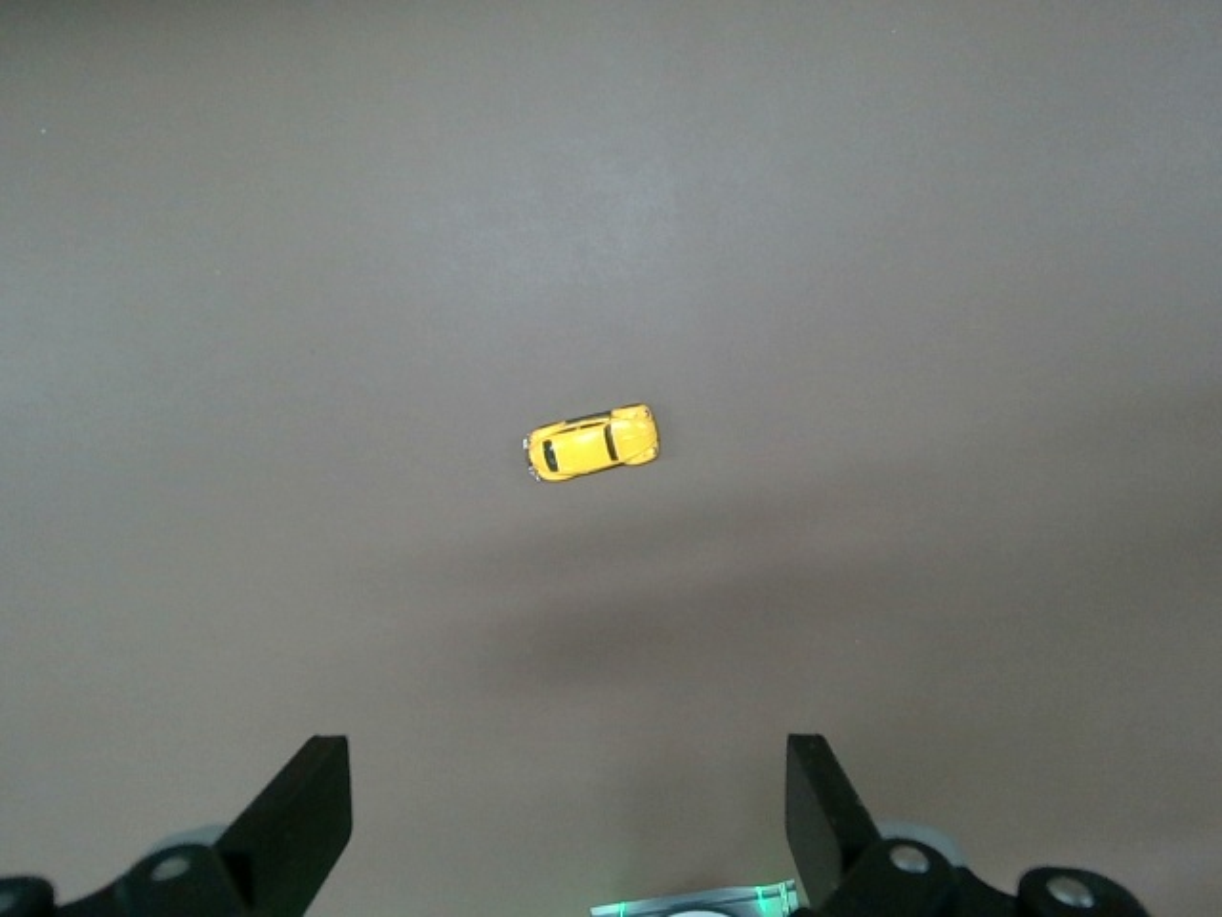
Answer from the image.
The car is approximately 44 mm in width.
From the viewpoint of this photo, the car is 594 mm away.
